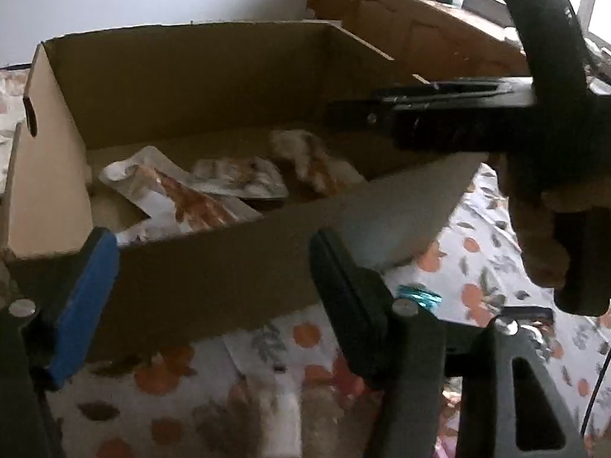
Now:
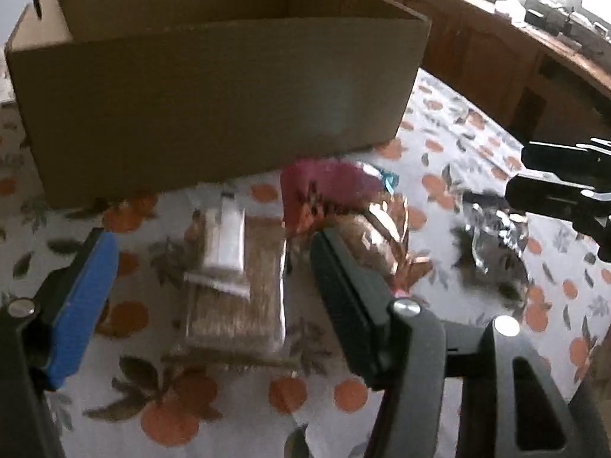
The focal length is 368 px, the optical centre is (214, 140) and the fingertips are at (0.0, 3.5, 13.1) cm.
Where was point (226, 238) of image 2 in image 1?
[283, 426]
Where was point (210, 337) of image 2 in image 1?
out of view
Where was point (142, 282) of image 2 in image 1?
[189, 450]
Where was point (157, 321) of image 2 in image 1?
out of view
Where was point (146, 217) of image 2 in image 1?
[183, 374]
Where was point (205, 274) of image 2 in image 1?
out of view
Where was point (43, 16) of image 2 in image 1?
[39, 128]
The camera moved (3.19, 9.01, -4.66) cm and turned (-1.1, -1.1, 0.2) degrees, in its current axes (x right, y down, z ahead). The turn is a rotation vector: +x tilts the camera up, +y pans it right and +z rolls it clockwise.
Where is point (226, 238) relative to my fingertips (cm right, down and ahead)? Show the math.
Match in image 1: (283, 426)
Lens distortion: too large to triangulate
Depth by eye ≈ 18.9 cm
Right of the camera ≈ 0.6 cm
Down from the camera ≈ 5.2 cm
From the fingertips = (right, down, depth) - fingertips = (0.6, 5.2, 18.9) - (0.0, 3.5, 13.1) = (0.6, 1.7, 5.8) cm
Is that point where the fingertips would close? no
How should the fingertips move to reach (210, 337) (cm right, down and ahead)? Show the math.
Match in image 1: out of view, so can't triangulate
Depth by eye ≈ 15.9 cm
Right of the camera ≈ -0.2 cm
Down from the camera ≈ 9.5 cm
From the fingertips = (right, down, depth) - fingertips = (-0.2, 9.5, 15.9) - (0.0, 3.5, 13.1) = (-0.2, 6.0, 2.8) cm
Is that point where the fingertips would close? no
